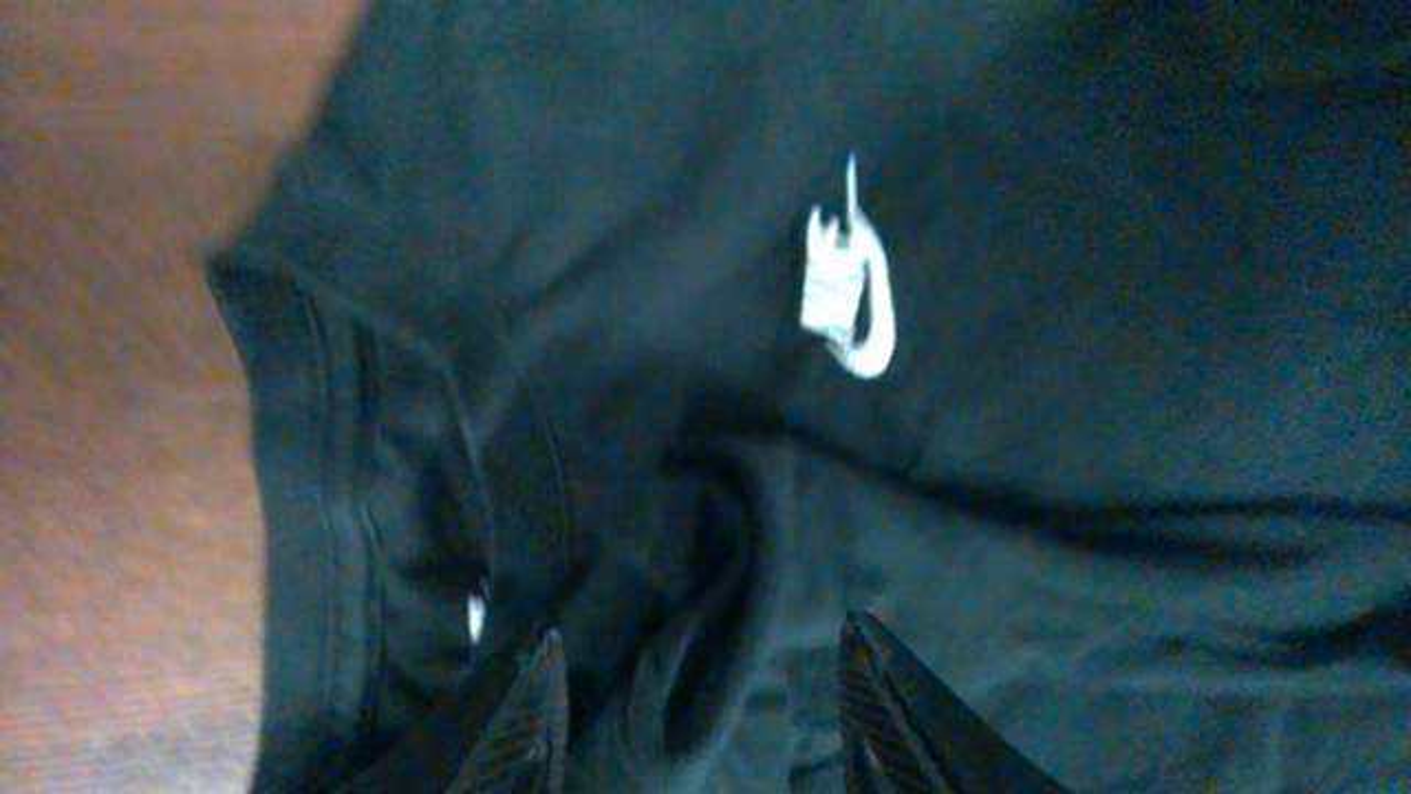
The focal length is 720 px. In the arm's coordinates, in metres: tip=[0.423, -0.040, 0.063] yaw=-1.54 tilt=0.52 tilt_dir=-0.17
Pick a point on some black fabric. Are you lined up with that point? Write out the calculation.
Black fabric: at (1099, 497)
Going straight down, the gripper lands at: (669, 562)
Error right in the picture ~ 0.112 m
Error up in the picture ~ 0.015 m
Picture right, in the arm's axes = (cos(yaw), sin(yaw)) = (cos(-1.54), sin(-1.54)) = (0.031, -1.000)
Picture up, in the arm's axes = (-sin(yaw), cos(yaw)) = (1.000, 0.031)
Move = error right * picture right + error up * picture up = 0.112 * (0.031, -1.000) + 0.015 * (1.000, 0.031) = (0.018, -0.112) m
Target = tip + move = (0.423, -0.040) + (0.018, -0.112) = (0.441, -0.152) m
Length of the move = sqrt(0.018**2 + (-0.112)**2) = 0.113 m
Lined up (within 0.02 m)? 0.113 >= 0.02, so no
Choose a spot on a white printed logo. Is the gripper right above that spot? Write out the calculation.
White printed logo: at (845, 272)
Going straight down, the gripper lands at: (669, 562)
Error right in the picture ~ 0.043 m
Error up in the picture ~ 0.071 m
Picture right, in the arm's axes = (cos(yaw), sin(yaw)) = (cos(-1.54), sin(-1.54)) = (0.031, -1.000)
Picture up, in the arm's axes = (-sin(yaw), cos(yaw)) = (1.000, 0.031)
Move = error right * picture right + error up * picture up = 0.043 * (0.031, -1.000) + 0.071 * (1.000, 0.031) = (0.072, -0.041) m
Target = tip + move = (0.423, -0.040) + (0.072, -0.041) = (0.495, -0.081) m
Length of the move = sqrt(0.072**2 + (-0.041)**2) = 0.083 m
Lined up (within 0.02 m)? 0.083 >= 0.02, so no
